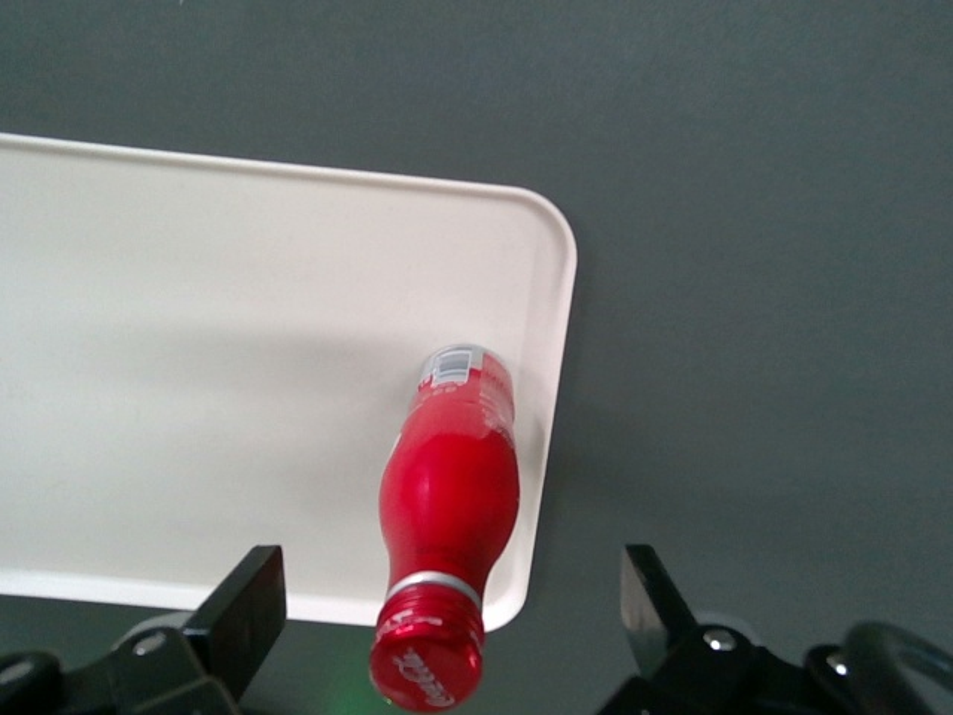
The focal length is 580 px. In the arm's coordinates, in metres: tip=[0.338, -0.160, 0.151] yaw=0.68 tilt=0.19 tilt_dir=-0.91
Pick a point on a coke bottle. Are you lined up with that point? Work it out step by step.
Coke bottle: at (451, 477)
Going straight down, the gripper lands at: (447, 555)
Offset right in the image ~ 0.001 m
Offset up in the image ~ 0.009 m
Image right, in the arm's axes = (cos(yaw), sin(yaw)) = (cos(0.68), sin(0.68)) = (0.778, 0.629)
Image up, in the arm's axes = (-sin(yaw), cos(yaw)) = (-0.629, 0.778)
Move = offset right * image right + offset up * image up = 0.001 * (0.778, 0.629) + 0.009 * (-0.629, 0.778) = (-0.005, 0.008) m
Target = tip + move = (0.338, -0.160) + (-0.005, 0.008) = (0.333, -0.152) m
Distance to move = sqrt((-0.005)**2 + 0.008**2) = 0.009 m
Lined up (within 0.02 m)? 0.009 < 0.02, so yes
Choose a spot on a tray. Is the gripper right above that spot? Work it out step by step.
Tray: at (219, 323)
Going straight down, the gripper lands at: (447, 555)
Offset right in the image ~ -0.126 m
Offset up in the image ~ 0.027 m
Image right, in the arm's axes = (cos(yaw), sin(yaw)) = (cos(0.68), sin(0.68)) = (0.778, 0.629)
Image up, in the arm's axes = (-sin(yaw), cos(yaw)) = (-0.629, 0.778)
Move = offset right * image right + offset up * image up = -0.126 * (0.778, 0.629) + 0.027 * (-0.629, 0.778) = (-0.115, -0.058) m
Target = tip + move = (0.338, -0.160) + (-0.115, -0.058) = (0.223, -0.218) m
Distance to move = sqrt((-0.115)**2 + (-0.058)**2) = 0.129 m
Lined up (within 0.02 m)? 0.129 >= 0.02, so no
